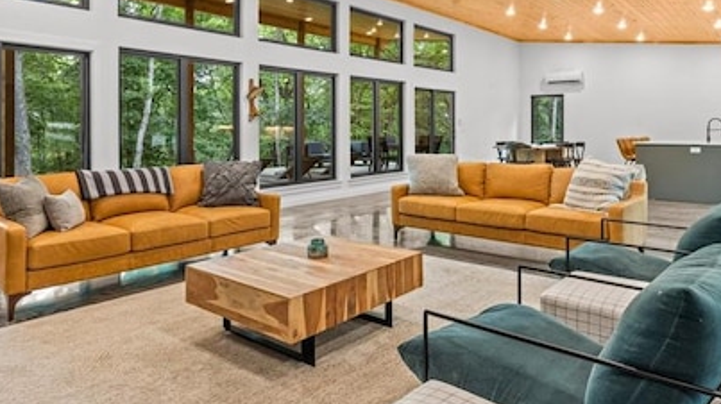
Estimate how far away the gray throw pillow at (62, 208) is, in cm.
391.6
